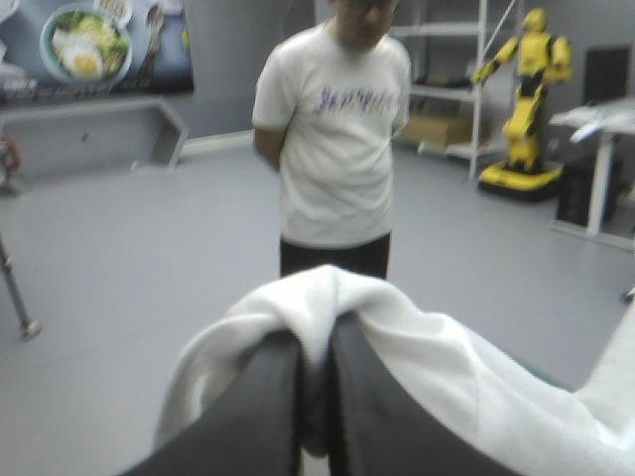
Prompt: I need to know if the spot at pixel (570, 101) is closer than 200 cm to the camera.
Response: no

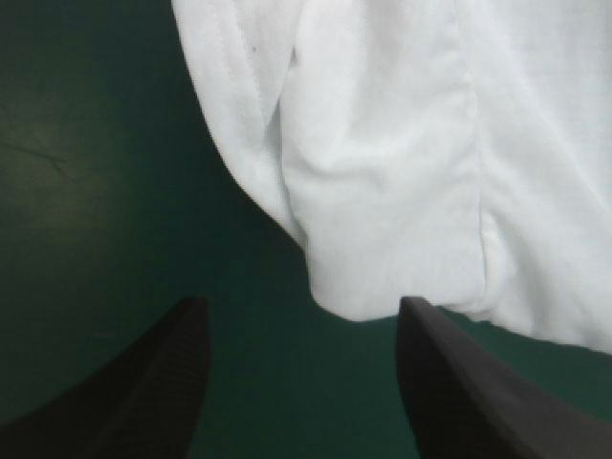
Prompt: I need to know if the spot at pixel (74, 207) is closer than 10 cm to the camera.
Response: no

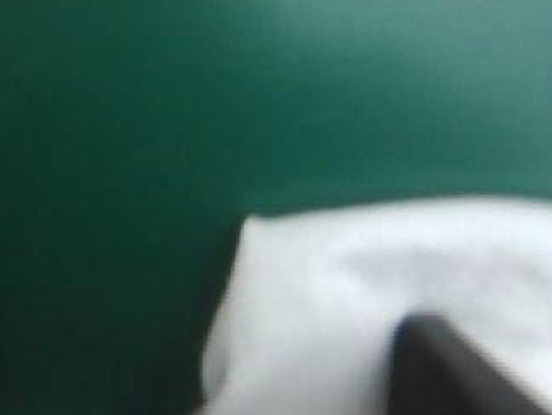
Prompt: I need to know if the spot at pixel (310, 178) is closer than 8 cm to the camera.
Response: no

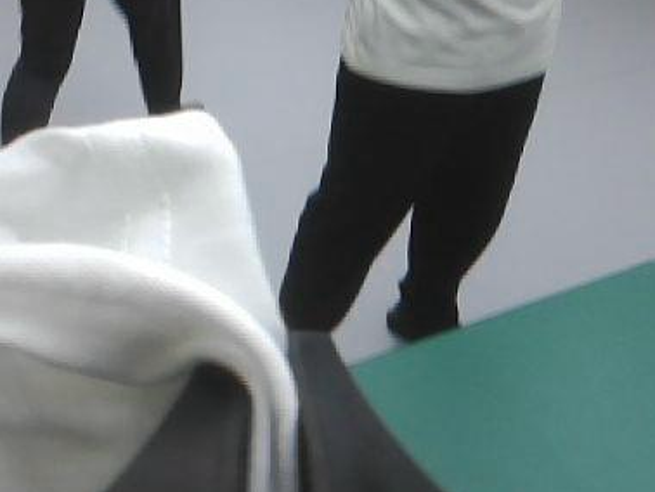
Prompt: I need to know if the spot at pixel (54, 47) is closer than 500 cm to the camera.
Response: yes

